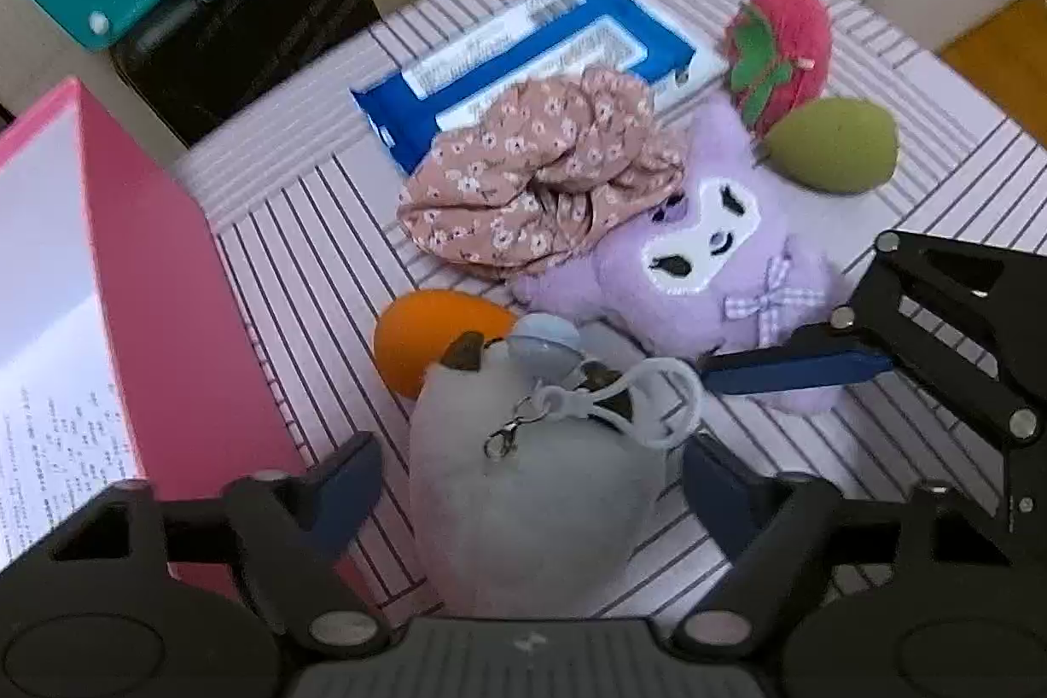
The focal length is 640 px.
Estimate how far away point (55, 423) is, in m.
0.264
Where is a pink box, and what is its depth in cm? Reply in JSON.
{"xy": [50, 340], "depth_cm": 28.6}
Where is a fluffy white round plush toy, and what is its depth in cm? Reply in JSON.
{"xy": [529, 533], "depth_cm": 15.3}
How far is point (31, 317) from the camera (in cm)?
27.2
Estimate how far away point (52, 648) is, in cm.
4.4
